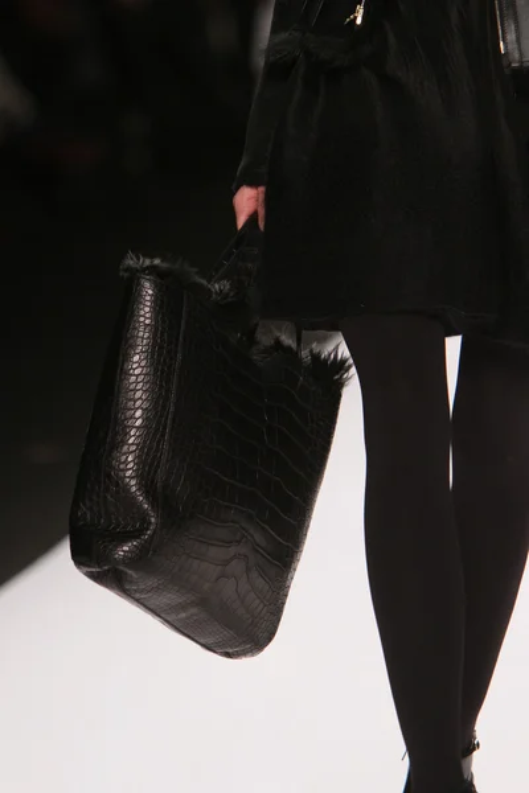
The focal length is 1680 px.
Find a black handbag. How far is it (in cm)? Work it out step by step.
Location: (205, 452)
Edge pixels: (197, 642), (253, 218)
Size in pixels = sqrt((253 - 197)^2 + (642 - 218)^2) = 428 px
Real size: about 54.0 cm
Distance from the camera = focal length * real size / size in pixels = 1680 * 54.0 / 428 = 212.0 cm
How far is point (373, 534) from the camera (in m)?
2.027
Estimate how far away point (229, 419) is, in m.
2.156
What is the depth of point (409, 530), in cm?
199.9
